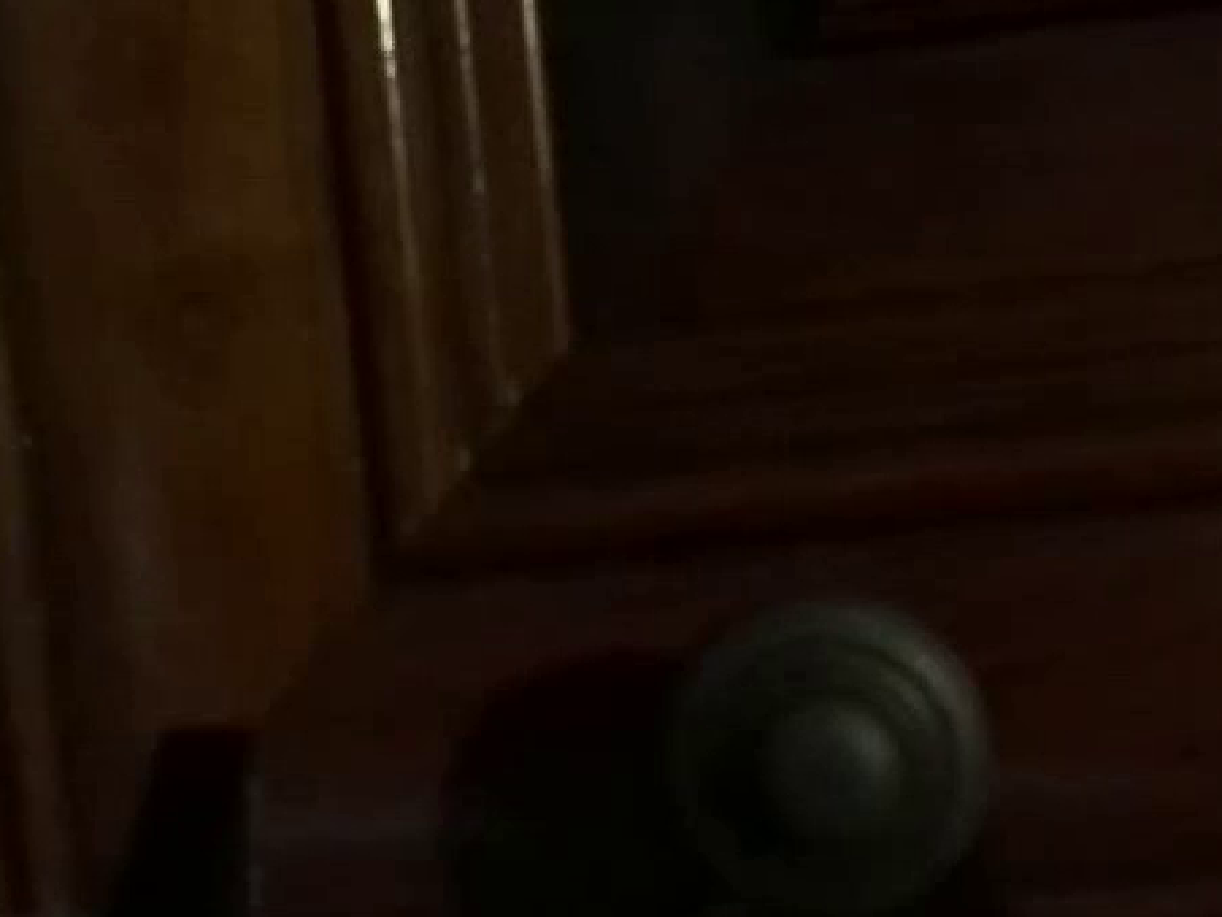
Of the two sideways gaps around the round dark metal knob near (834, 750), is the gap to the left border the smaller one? no
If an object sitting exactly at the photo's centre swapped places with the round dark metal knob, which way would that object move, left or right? right
